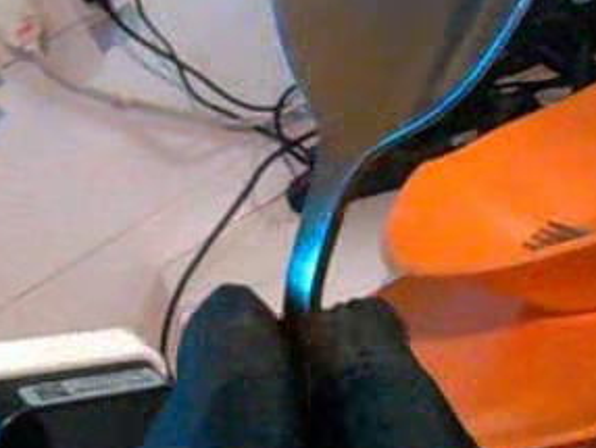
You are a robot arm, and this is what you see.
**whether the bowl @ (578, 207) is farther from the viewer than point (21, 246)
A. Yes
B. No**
B.

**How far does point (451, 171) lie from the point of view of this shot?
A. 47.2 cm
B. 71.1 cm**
A.

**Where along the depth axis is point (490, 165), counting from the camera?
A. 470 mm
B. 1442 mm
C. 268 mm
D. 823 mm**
A.

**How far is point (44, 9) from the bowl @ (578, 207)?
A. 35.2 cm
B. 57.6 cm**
B.

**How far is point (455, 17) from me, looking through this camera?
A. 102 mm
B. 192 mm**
A.

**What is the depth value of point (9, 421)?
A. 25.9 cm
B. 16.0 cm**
B.

